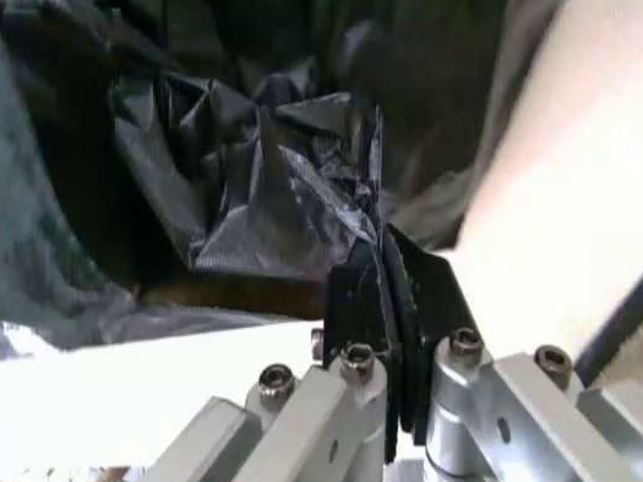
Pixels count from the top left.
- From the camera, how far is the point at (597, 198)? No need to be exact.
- Approx. 40 cm
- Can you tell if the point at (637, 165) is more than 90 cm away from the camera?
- No
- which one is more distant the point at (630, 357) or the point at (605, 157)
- The point at (630, 357)
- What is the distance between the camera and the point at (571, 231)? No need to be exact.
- Approx. 43 cm
